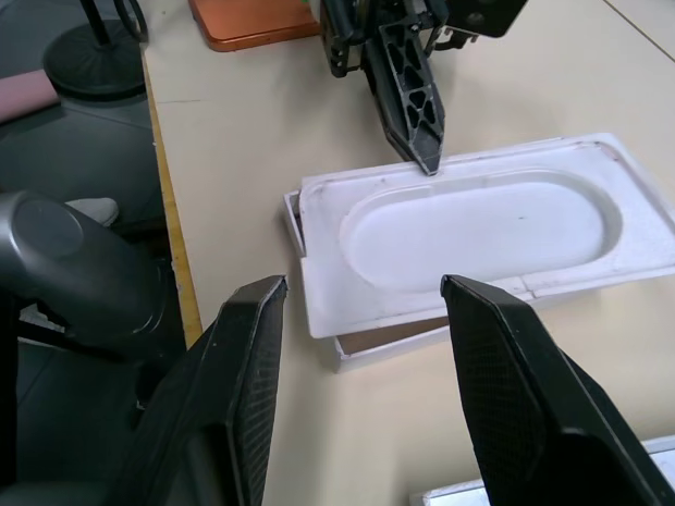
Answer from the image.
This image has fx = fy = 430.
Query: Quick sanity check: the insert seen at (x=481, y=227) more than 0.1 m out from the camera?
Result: Yes.
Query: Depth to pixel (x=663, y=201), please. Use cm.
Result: It's roughly 18.8 cm from the lens.
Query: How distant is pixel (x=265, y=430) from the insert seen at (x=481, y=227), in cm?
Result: It's about 14.4 cm.
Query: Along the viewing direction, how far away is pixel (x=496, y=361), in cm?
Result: I'd say 7.1 cm.
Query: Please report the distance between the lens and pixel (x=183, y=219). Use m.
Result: Pixel (x=183, y=219) sits about 0.235 m away.
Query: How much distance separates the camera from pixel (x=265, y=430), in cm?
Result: Roughly 7.4 cm from the viewpoint.
